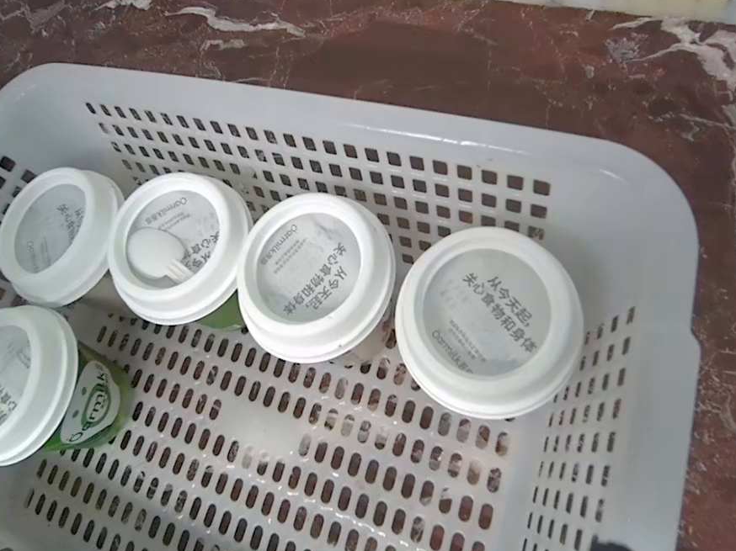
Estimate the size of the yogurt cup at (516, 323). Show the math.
Real span ≈ 6.9 cm
Endpoints: (396, 323), (583, 323)
Span in the image = 583 - 396 = 187 px
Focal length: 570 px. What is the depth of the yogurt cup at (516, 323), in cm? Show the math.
Depth = focal length · real span / span in the image = 570 · 6.9 / 187 = 21.0 cm
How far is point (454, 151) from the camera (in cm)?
23.0
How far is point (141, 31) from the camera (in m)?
0.47
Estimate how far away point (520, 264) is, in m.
0.22
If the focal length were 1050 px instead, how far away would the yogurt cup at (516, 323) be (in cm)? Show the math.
Depth = focal length · real span / span in the image = 1050 · 6.9 / 187 = 38.7 cm
